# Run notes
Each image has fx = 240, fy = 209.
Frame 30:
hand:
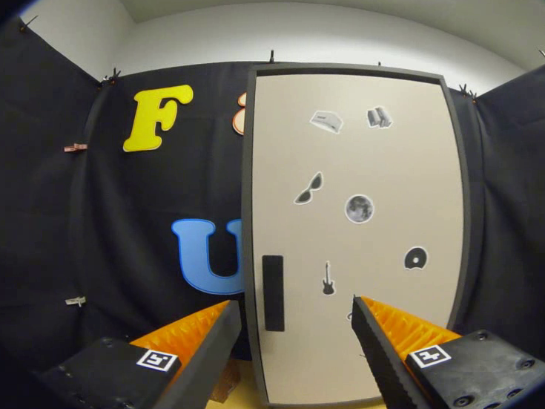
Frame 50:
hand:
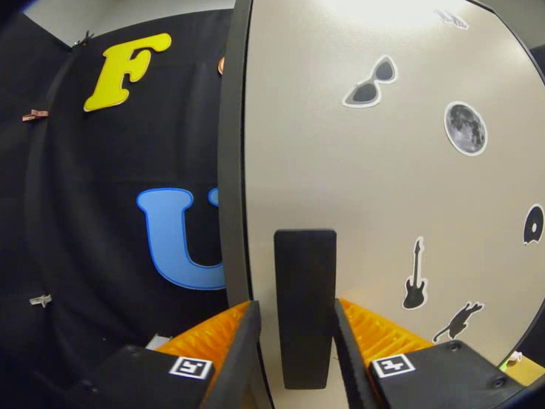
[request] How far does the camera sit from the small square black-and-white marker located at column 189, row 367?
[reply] Its depth is about 6 centimetres.
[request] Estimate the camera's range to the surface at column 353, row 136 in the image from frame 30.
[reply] I'd estimate 35 centimetres.
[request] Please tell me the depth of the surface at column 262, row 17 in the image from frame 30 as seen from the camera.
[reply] I'd estimate 105 centimetres.
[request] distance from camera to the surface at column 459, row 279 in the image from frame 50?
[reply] That's 14 centimetres.
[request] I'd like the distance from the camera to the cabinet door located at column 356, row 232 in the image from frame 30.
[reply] I'd say 34 centimetres.
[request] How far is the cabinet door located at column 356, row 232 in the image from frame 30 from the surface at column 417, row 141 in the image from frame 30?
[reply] Roughly 20 centimetres in a straight line.
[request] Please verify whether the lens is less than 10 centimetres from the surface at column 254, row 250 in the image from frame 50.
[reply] No.
